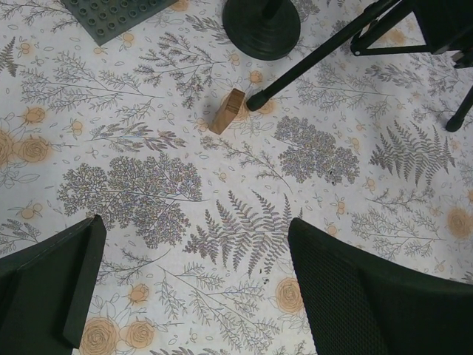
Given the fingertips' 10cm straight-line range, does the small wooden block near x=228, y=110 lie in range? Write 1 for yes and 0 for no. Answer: 0
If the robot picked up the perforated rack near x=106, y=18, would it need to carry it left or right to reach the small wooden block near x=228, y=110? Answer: Right
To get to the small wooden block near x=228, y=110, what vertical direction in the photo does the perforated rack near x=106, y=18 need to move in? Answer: Down
